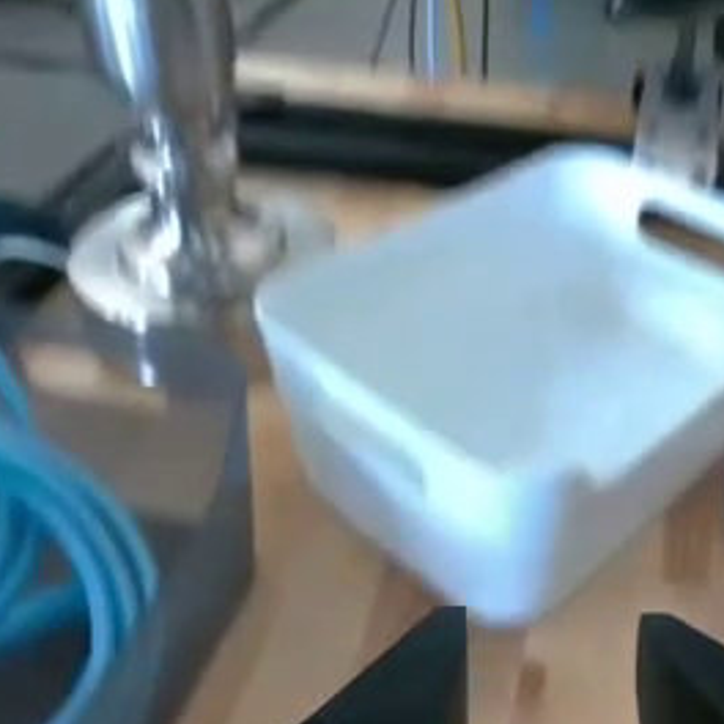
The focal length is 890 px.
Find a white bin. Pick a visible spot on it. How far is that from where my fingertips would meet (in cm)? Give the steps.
Where the fingertips would meet: pixel (556, 650), depth ≈ 11.0 cm
White bin: pixel (525, 360), depth ≈ 40.7 cm
Ahead = object depth − fingertip depth = 40.7 − 11.0 = 29.7 cm
Right of the fingertips ≈ 1.3 cm
Down from the fingertips ≈ -8.0 cm
Distance = √(ahead² + right² + down²) = √(29.7² + 1.3² + (-8.0)²) = 30.8 cm
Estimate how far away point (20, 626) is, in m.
0.278
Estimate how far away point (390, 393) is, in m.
0.377
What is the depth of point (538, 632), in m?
0.312
